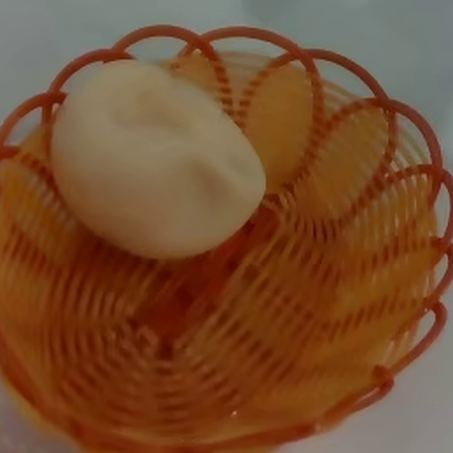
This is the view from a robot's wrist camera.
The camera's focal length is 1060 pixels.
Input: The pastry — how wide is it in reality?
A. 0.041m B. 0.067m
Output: B.
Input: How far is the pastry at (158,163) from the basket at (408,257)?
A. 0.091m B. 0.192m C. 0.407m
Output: A.
